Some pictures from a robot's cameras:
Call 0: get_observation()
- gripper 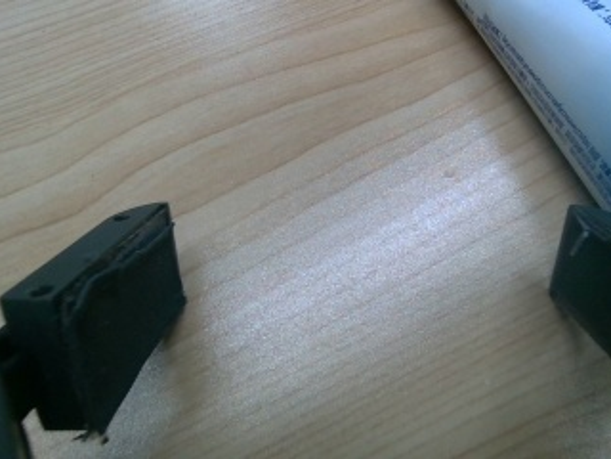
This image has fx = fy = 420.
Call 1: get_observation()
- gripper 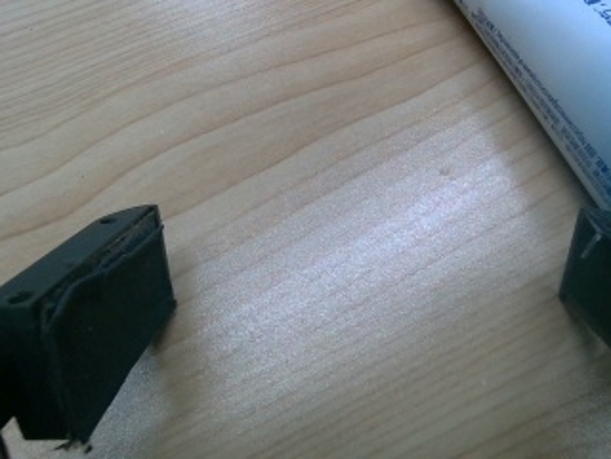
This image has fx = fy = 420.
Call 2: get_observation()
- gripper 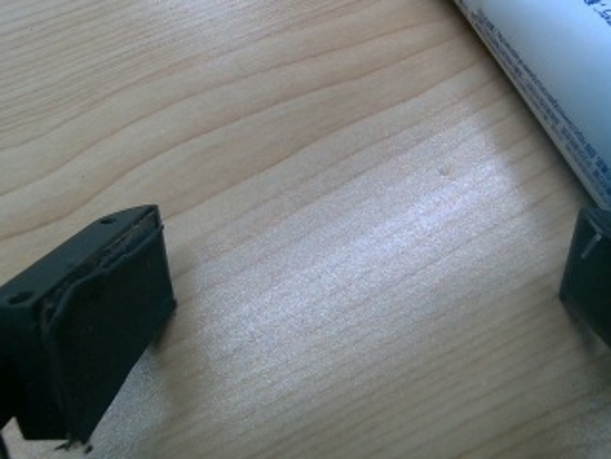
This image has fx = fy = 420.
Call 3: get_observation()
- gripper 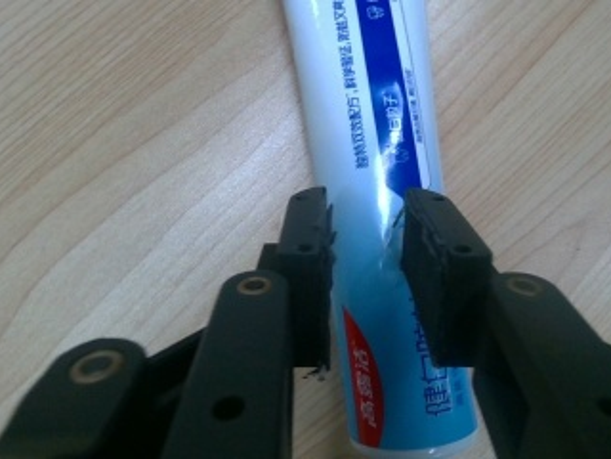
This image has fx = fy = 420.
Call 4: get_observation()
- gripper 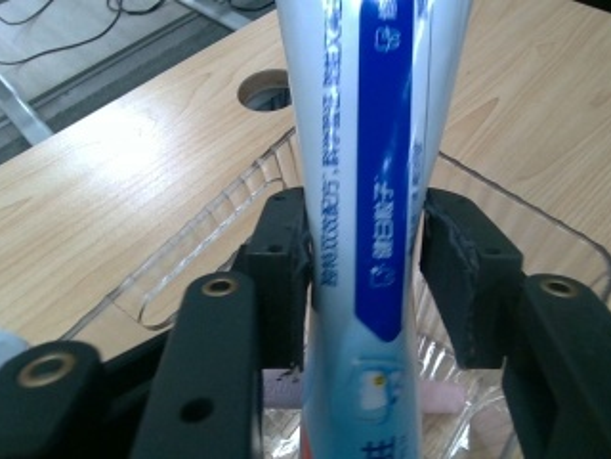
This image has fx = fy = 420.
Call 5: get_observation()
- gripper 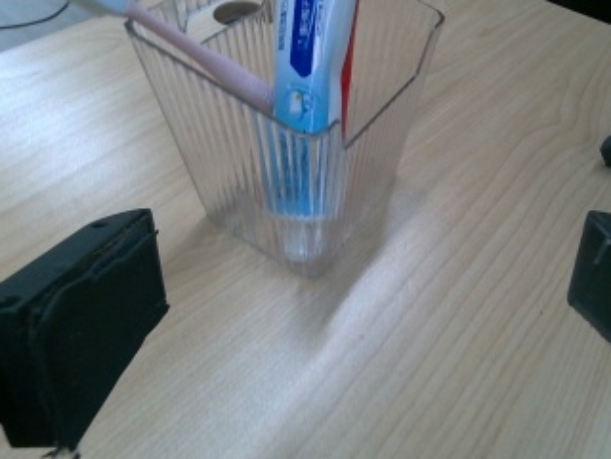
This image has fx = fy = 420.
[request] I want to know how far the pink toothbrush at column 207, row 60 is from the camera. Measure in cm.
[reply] around 18.5 centimetres
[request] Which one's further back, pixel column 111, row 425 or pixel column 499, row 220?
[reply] pixel column 499, row 220
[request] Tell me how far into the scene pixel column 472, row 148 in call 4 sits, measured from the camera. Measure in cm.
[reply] around 25.7 centimetres
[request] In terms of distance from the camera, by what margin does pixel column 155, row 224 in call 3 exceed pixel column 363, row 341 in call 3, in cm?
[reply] around 3.3 centimetres
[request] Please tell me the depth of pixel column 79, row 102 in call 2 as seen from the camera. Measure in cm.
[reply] around 12.6 centimetres
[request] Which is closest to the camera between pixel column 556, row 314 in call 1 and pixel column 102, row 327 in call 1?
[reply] pixel column 102, row 327 in call 1
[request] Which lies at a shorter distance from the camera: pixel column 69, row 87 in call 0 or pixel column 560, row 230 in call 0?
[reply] pixel column 560, row 230 in call 0
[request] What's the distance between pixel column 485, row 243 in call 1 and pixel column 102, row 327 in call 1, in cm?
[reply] around 8.6 centimetres
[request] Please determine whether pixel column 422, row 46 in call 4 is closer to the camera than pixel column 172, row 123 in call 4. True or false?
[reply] true
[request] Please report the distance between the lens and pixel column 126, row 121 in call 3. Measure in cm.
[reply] around 14.9 centimetres
